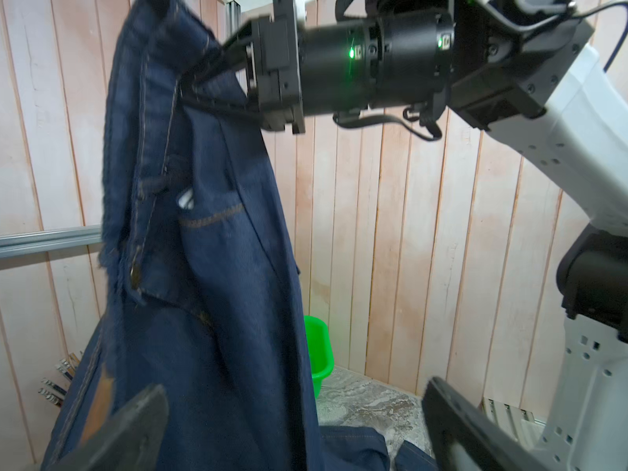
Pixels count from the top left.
The spot at pixel <510, 341> appears at a camera distance of 608 mm.
Judging by eye, the spot at pixel <437, 89> is 190 mm from the camera.
The spot at pixel <563, 199> is at a depth of 541 mm.
The spot at pixel <484, 290> sits 614 mm from the camera.
The real-world distance between the spot at pixel <510, 341> and the spot at pixel <437, 89> is approximately 625 mm.
The scene depth at the spot at pixel <186, 225> is 190 mm.
The spot at pixel <453, 232> and the spot at pixel <563, 199> are 190 mm apart.
